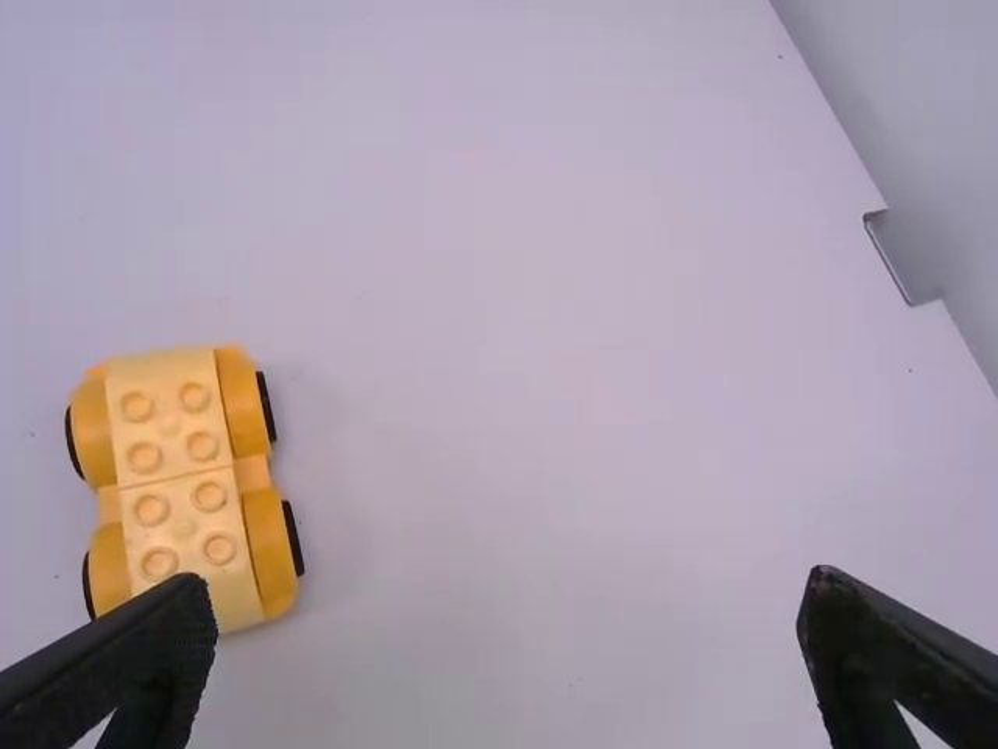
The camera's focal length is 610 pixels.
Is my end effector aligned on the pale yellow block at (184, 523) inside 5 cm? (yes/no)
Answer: No.
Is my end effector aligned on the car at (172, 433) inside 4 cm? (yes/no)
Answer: No.
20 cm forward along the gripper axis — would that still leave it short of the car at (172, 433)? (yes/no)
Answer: No.
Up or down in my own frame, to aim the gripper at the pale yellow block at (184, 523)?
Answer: down
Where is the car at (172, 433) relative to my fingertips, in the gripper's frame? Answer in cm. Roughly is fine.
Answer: left: 10, down: 2 and forward: 9
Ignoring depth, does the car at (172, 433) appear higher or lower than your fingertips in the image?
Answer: Higher.
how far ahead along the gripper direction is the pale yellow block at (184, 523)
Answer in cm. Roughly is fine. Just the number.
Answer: 7
